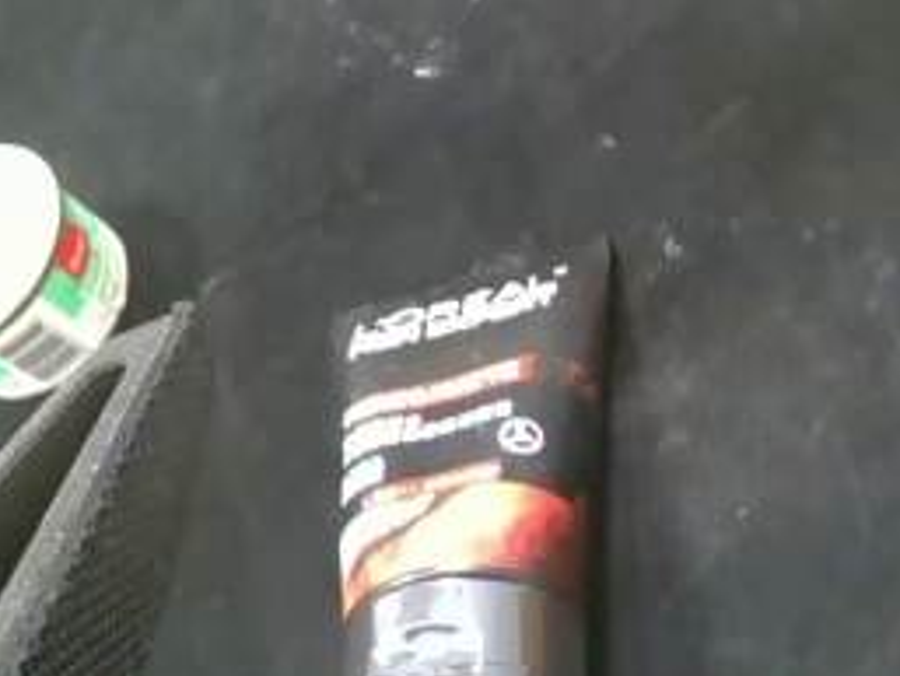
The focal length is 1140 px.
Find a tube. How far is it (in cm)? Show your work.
Position in the image: (471, 359)
Edge pixels: (344, 518), (586, 518)
Span in pixels = 586 - 344 = 242 px
Real span ≈ 5.1 cm
Depth = focal length * real span / span in pixels = 1140 * 5.1 / 242 = 24.0 cm
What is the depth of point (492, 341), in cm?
26.6
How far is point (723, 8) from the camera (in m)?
0.30
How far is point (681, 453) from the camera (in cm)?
26.0
